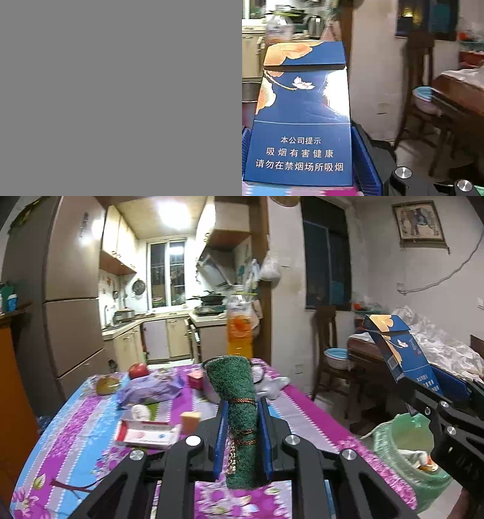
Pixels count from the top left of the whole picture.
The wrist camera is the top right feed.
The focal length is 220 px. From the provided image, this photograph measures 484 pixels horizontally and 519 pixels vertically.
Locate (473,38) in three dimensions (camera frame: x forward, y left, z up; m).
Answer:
(1.712, -0.997, 0.465)

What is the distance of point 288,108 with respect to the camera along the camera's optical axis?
117mm

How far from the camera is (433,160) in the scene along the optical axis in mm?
1502

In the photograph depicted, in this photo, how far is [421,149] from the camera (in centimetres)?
182.8

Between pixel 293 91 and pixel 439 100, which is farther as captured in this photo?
pixel 439 100

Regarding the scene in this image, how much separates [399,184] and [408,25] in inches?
69.25

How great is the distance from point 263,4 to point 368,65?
249.9 centimetres

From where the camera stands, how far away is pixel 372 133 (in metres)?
1.839

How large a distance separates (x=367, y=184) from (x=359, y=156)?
0.017m

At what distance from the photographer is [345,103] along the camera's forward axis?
0.125 meters

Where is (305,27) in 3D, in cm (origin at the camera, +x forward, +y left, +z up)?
(205.6, 55.3, 69.7)

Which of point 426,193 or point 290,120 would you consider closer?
point 426,193

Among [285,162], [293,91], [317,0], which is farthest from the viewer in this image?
[317,0]

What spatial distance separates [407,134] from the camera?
1.907m

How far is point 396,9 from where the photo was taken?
5.072 feet

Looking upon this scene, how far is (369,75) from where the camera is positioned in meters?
1.627
